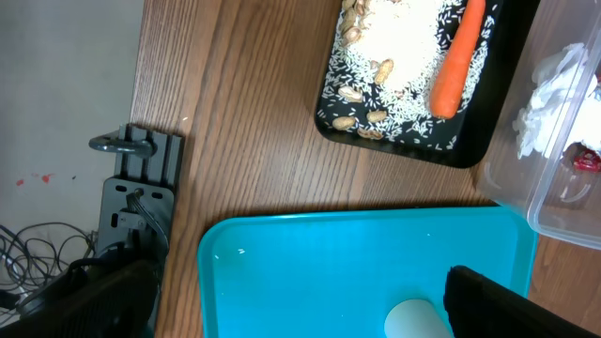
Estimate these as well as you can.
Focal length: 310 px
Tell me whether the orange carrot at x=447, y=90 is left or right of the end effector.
right

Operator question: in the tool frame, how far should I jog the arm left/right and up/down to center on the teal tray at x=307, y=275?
right: 7 millimeters / down: 209 millimeters

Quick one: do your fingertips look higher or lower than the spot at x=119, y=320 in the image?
higher

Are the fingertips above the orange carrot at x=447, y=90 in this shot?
nope

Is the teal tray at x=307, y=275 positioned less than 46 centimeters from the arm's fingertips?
yep

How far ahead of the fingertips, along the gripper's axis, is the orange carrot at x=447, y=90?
around 244 millimeters

